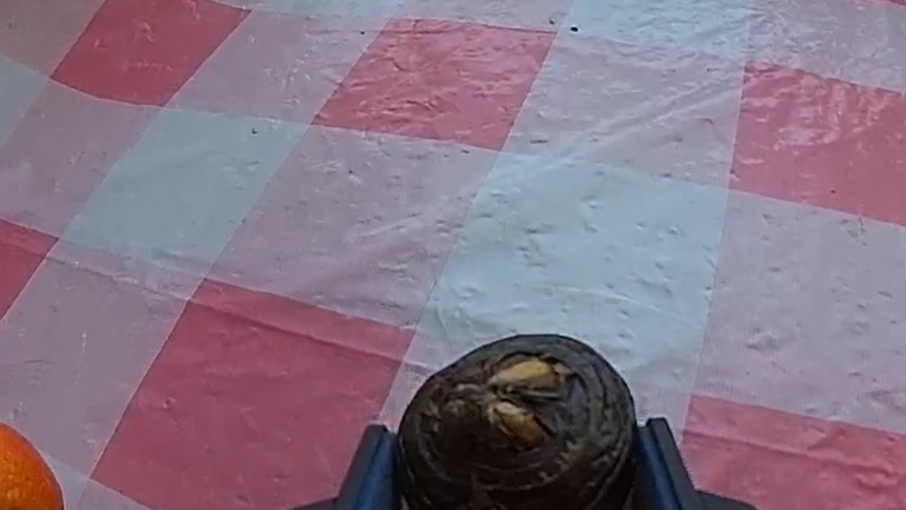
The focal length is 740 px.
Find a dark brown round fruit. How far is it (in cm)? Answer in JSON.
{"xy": [516, 465], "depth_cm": 10.7}
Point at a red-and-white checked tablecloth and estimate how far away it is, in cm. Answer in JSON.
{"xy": [643, 17], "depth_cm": 22.0}
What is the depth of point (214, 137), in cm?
19.8
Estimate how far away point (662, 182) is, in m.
0.17
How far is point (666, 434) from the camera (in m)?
0.11
